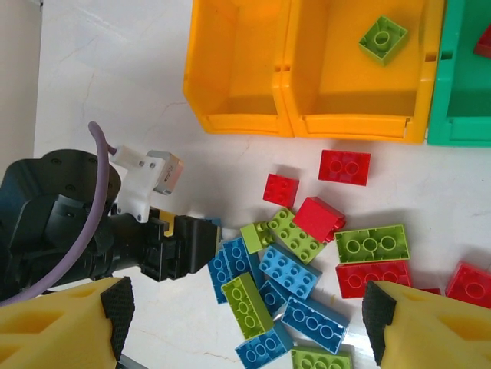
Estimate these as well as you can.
(1) Putting the red lego @ (343,167) and the small lime green lego @ (248,307) in a lunchbox without changing their sideways order in the image, on which side does the red lego @ (343,167) end up: left or right?
Solution: right
(2) If the robot was trying to centre the red lego @ (343,167), did its aim overshoot to the left?
Solution: yes
(3) Would it be a mistake to describe the small lime green lego @ (248,307) as being to the left of the red rectangular plastic brick @ (354,276) in this photo?
Solution: no
(4) If the items were numbered upward starting from the bottom of the picture, which of the red lego @ (343,167) or the small lime green lego @ (248,307) gets the larger number?
Solution: the red lego
